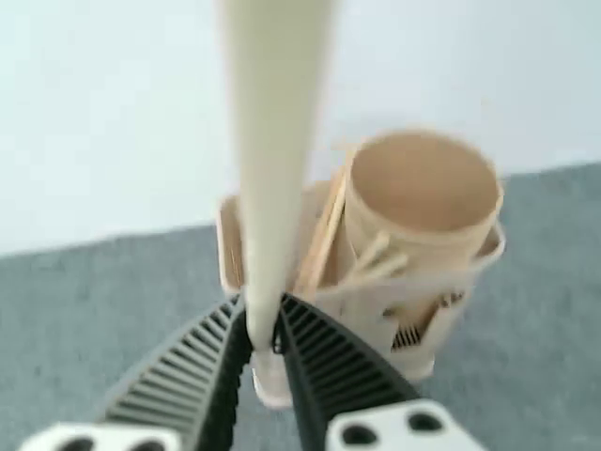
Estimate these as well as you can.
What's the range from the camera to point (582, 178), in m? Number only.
0.392
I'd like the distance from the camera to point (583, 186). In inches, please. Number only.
15.3
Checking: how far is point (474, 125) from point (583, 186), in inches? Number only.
4.4
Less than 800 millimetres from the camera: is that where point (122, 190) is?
Yes
